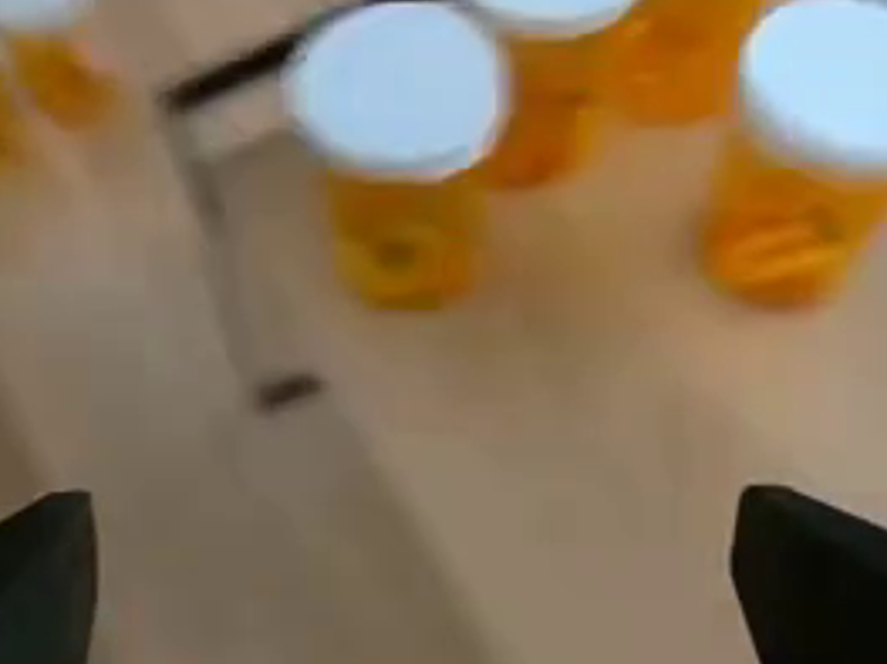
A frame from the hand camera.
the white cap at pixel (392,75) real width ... 1.8 inches.
